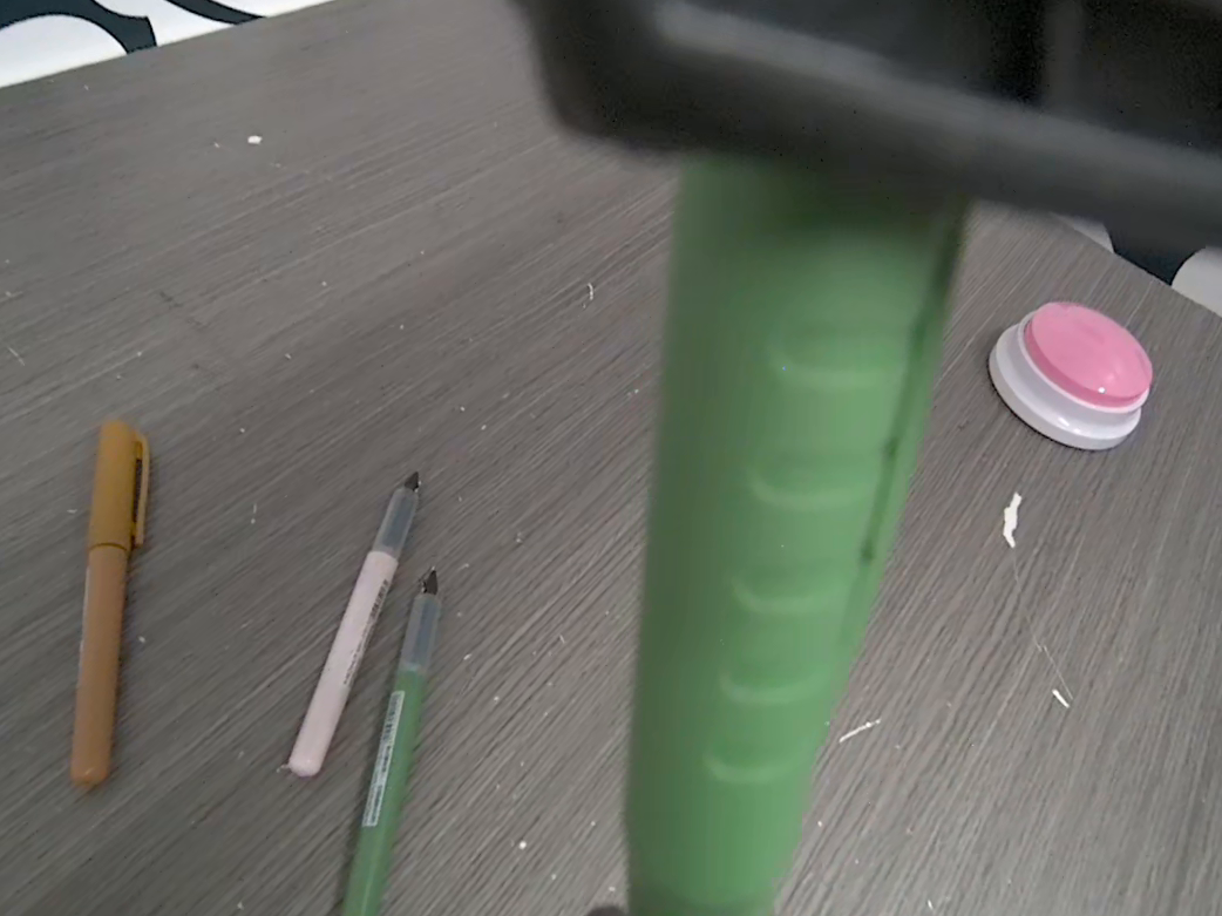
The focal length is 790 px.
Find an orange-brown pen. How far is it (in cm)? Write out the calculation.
Location: (122, 454)
Edge pixels: (89, 789), (126, 425)
Span in pixels = √((126 - 89)² + (789 - 425)²) = 366 px
Real span ≈ 13.5 cm
Distance = focal length · real span / span in pixels = 790 · 13.5 / 366 = 29.1 cm
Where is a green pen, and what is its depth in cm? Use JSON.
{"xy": [404, 707], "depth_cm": 27.6}
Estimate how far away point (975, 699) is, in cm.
33.2
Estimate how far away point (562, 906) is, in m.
0.258
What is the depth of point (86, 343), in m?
0.348
